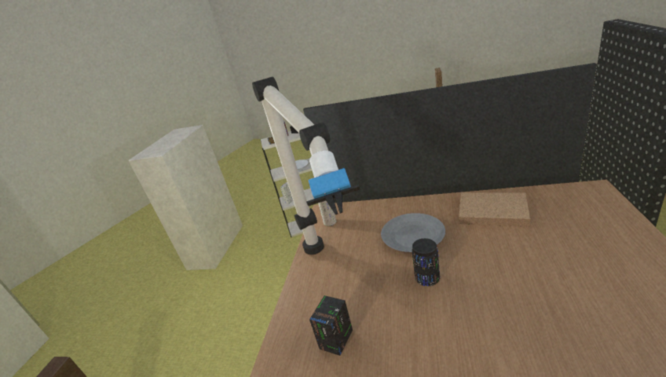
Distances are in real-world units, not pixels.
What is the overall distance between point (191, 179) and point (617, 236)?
2481 mm

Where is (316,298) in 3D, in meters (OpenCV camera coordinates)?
(-0.050, 0.341, 1.094)

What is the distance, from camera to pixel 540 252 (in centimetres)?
107.4

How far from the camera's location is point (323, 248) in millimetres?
1295

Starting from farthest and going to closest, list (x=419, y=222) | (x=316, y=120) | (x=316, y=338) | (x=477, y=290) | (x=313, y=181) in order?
(x=316, y=120), (x=419, y=222), (x=477, y=290), (x=316, y=338), (x=313, y=181)

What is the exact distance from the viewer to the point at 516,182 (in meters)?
1.625

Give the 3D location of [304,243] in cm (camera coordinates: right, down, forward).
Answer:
(-10.5, 20.0, 129.8)

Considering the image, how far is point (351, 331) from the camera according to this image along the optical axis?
37.77 inches

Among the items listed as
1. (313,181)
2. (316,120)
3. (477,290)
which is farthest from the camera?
(316,120)

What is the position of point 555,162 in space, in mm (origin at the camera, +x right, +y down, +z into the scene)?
(974, -115, 1548)

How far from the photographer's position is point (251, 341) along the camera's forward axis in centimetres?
214.1

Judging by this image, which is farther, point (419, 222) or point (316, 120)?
point (316, 120)

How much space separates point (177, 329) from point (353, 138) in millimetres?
1770

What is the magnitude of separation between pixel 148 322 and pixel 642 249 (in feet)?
8.916

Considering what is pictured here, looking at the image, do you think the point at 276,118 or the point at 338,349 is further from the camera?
the point at 276,118

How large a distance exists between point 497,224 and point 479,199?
133 mm

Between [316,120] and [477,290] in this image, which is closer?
[477,290]

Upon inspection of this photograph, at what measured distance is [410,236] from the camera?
125.6cm

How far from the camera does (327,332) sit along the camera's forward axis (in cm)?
87.6

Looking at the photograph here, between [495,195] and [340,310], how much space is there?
775 millimetres

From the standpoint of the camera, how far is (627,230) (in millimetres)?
1081

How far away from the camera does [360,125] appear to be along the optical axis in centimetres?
160.3

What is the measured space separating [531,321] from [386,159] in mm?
947
